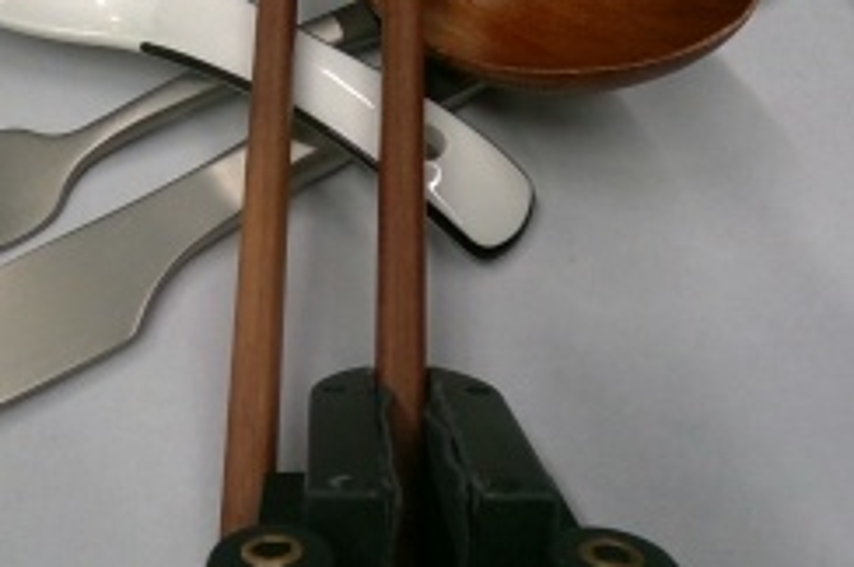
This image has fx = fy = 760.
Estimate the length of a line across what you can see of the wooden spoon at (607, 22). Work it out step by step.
True size ≈ 4.3 cm
Edge pixels: (425, 22), (743, 22)
Size in the image = 743 - 425 = 318 px
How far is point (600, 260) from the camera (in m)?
0.123
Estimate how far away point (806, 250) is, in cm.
12.3
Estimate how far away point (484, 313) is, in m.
0.120
